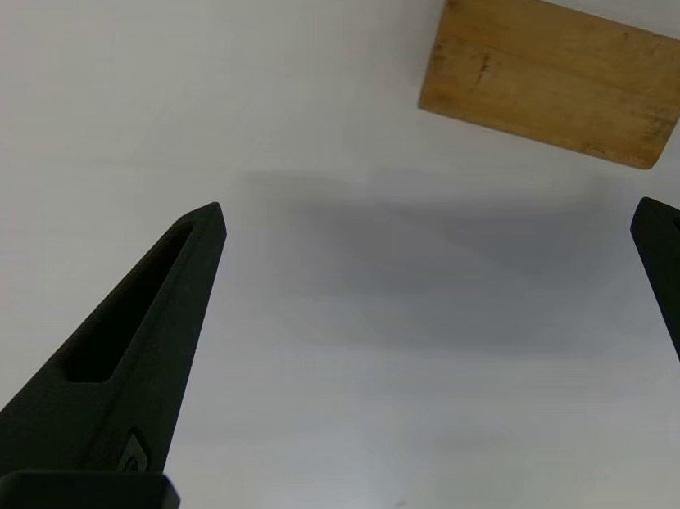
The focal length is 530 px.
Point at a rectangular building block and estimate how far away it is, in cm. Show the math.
Pixel: (562, 73)
Endpoints: (544, 143), (581, 12)
Size in pixels = √((581 - 544)² + (143 - 12)²) = 136 px
Actual size ≈ 3.3 cm
Distance = focal length · actual size / size in pixels = 530 · 3.3 / 136 = 12.9 cm
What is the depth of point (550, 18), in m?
0.129
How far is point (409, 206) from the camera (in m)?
0.171
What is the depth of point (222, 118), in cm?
16.1
